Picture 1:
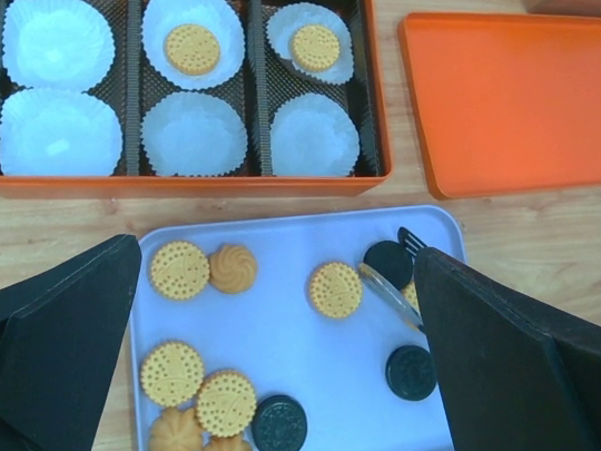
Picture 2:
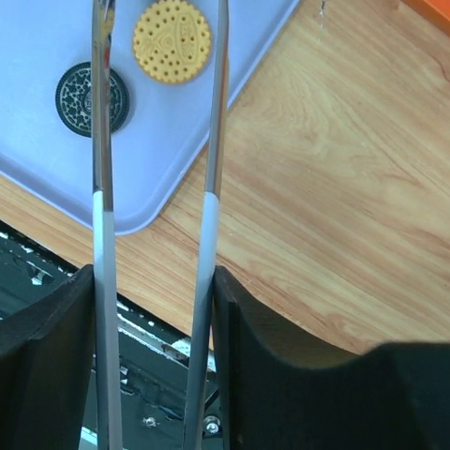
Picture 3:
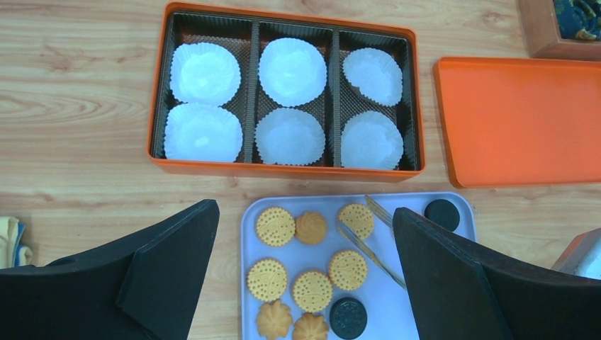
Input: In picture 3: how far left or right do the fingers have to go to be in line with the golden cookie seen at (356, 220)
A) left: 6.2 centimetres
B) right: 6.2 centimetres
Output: B) right: 6.2 centimetres
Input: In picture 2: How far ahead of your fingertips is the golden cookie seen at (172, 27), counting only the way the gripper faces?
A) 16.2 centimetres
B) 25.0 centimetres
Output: A) 16.2 centimetres
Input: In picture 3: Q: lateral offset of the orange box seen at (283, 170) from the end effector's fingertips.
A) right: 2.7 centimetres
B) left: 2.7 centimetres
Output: B) left: 2.7 centimetres
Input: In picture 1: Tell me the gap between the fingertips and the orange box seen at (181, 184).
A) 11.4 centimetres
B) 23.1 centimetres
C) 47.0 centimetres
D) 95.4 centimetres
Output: B) 23.1 centimetres
